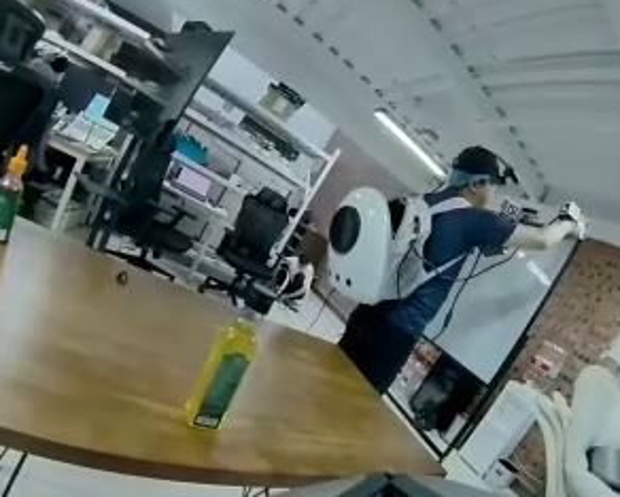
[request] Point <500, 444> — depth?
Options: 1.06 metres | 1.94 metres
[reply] 1.94 metres
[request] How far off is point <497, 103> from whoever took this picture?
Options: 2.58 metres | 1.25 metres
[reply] 2.58 metres
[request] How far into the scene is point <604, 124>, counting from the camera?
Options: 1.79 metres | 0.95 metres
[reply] 1.79 metres
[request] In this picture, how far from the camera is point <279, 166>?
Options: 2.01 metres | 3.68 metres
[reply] 3.68 metres
